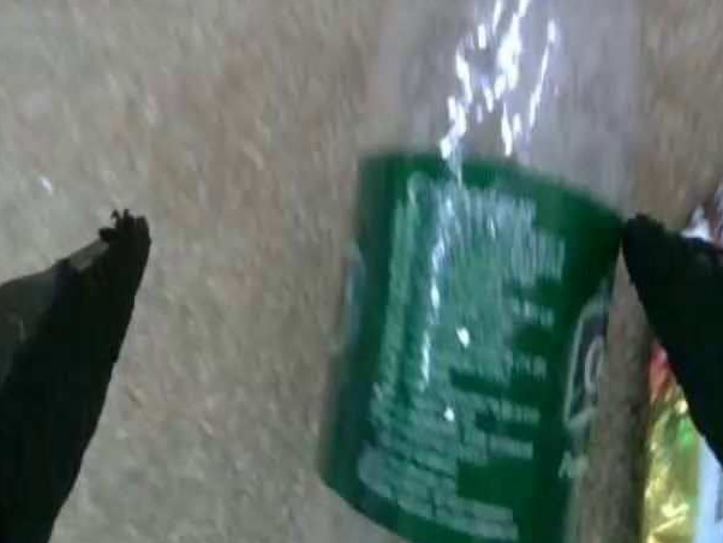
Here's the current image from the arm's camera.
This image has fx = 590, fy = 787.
**Question:** I'm trying to tell which is farther from the camera, the carpet @ (3, 23) or the bottle @ (473, 347).
**Answer:** The carpet

**Question:** I'm trying to tell which is farther from the camera, the point at (312, 214) or the point at (658, 293).
**Answer:** The point at (312, 214)

**Question:** I'm trying to tell which is farther from the camera, the point at (406, 488) or the point at (205, 365).
**Answer:** The point at (205, 365)

**Question:** The point at (5, 17) closer than 0.1 metres to the lens?
**Answer:** No

**Question:** Measure how far the point at (406, 488) and the carpet @ (3, 23) are from each other.
**Answer:** 0.164 metres

**Question:** Checking: how far is the point at (70, 60) from my camera right now?
**Answer:** 0.174 metres

**Question:** Distance of the point at (163, 431) from the lens?
**Answer:** 0.176 metres

**Question:** How long would a straight line from the bottle @ (473, 347) to the point at (205, 365) be?
**Answer:** 0.096 metres

